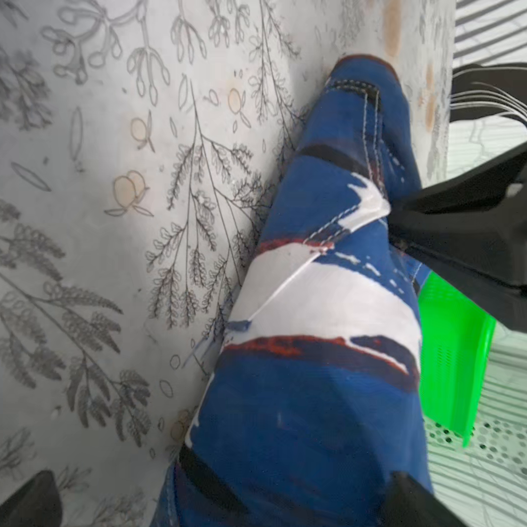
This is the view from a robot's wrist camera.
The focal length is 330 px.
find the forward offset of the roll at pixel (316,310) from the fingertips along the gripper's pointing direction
46 millimetres in the pointing direction.

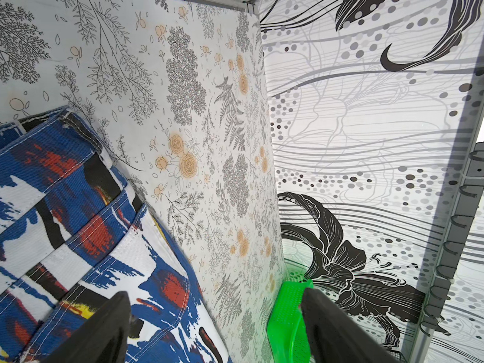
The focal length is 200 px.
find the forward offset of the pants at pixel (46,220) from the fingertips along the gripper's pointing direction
78 millimetres in the pointing direction.

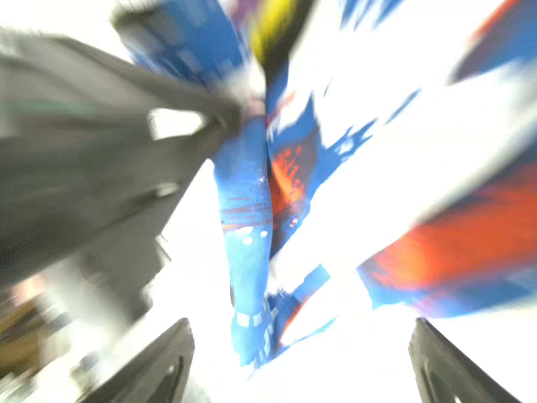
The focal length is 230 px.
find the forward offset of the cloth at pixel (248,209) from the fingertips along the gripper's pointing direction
65 millimetres in the pointing direction.

